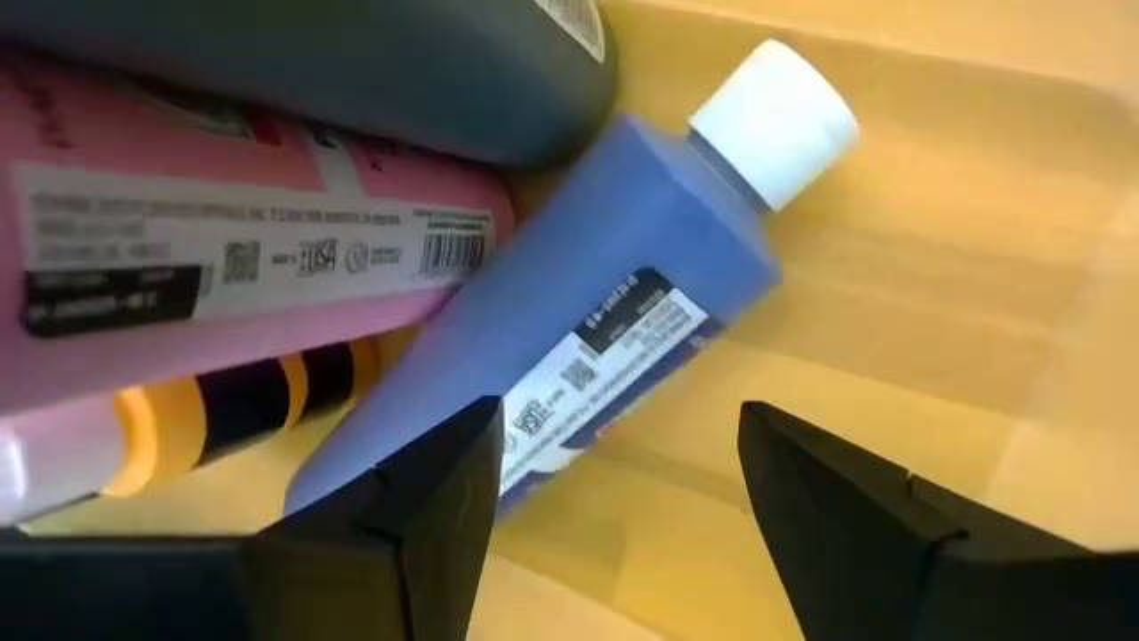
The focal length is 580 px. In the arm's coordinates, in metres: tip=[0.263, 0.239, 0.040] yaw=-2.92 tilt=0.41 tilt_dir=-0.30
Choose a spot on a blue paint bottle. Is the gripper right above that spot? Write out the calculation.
Blue paint bottle: at (588, 357)
Spot straight below the gripper: (633, 411)
Offset right in the picture ≈ -0.009 m
Offset up in the picture ≈ 0.011 m
Picture right, in the arm's axes = (cos(yaw), sin(yaw)) = (cos(-2.92), sin(-2.92)) = (-0.976, -0.220)
Picture up, in the arm's axes = (-sin(yaw), cos(yaw)) = (0.220, -0.976)
Move = offset right × picture right + offset up × picture up = -0.009 × (-0.976, -0.220) + 0.011 × (0.220, -0.976) = (0.011, -0.009) m
New position = tip + move = (0.263, 0.239) + (0.011, -0.009) = (0.274, 0.230) m
Distance to move = √(0.011² + (-0.009)²) = 0.014 m
Lined up (within 0.02 m)? 0.014 < 0.02, so yes
